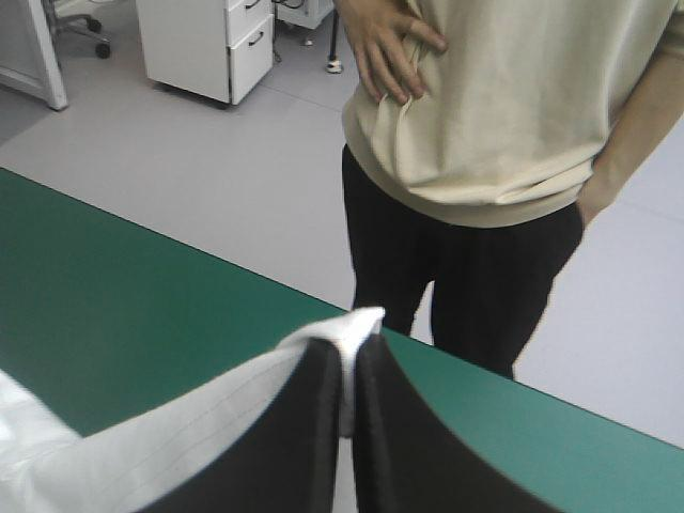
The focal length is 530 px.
Measure how much further back the spot at pixel (x=155, y=110) is relative to the spot at pixel (x=640, y=477). (Unit: m) Digits only.
Answer:
1.57
Measure how much further back the spot at pixel (x=135, y=51) is relative to the spot at pixel (x=442, y=214). (Unit: m) Digits only.
Answer:
1.69
Measure how much further back the spot at pixel (x=156, y=95) is relative to the spot at pixel (x=326, y=341). (Unit: m) Digits only.
Answer:
2.03
